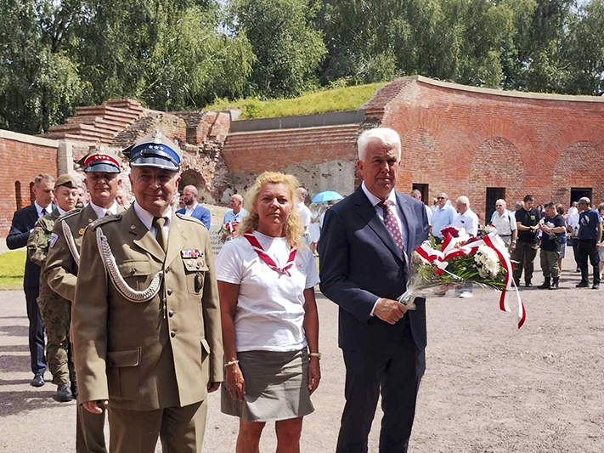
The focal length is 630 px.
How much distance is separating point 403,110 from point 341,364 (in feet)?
65.2

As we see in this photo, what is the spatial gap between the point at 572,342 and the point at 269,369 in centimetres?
580

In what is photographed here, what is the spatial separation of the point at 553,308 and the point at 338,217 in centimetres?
829

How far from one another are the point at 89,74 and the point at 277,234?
28.8 meters

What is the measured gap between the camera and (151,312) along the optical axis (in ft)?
9.22

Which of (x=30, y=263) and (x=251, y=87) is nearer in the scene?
(x=30, y=263)

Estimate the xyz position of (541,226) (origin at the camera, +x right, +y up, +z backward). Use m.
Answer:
(5.03, 0.00, -13.26)

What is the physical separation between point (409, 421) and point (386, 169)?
1380 millimetres

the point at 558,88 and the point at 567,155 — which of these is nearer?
the point at 567,155

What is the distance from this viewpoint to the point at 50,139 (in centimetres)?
2301

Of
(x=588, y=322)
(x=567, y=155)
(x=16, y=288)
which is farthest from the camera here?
(x=567, y=155)

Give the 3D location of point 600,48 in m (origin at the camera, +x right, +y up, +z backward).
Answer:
(20.51, 12.28, -43.54)

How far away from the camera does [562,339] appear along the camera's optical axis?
805 centimetres

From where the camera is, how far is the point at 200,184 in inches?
1106

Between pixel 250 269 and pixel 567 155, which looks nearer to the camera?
pixel 250 269

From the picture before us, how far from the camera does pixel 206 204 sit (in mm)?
27609

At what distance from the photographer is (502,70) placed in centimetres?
4828

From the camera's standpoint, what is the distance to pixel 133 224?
9.39 feet

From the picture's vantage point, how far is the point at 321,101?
28.4 m

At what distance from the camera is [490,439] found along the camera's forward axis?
4553mm

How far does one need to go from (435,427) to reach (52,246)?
10.4 ft

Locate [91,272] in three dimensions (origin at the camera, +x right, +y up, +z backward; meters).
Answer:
(-0.93, -0.20, -2.74)

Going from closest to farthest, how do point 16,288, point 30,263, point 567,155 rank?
point 30,263, point 16,288, point 567,155
